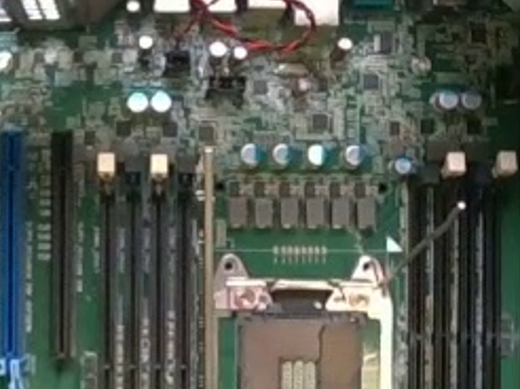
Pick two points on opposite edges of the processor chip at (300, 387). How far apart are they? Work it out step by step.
Real span: about 5.0 cm
Endpoints: (239, 387), (362, 387)
Span in pixels = 362 - 239 = 123 px
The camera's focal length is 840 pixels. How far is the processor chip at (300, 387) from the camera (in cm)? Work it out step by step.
Depth = focal length * real span / span in pixels = 840 * 5.0 / 123 = 34.1 cm
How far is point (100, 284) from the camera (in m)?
0.340
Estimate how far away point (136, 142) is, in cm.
34.2
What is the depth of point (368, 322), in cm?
34.2
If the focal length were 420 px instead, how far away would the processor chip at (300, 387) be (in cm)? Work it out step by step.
Depth = focal length * real span / span in pixels = 420 * 5.0 / 123 = 17.1 cm
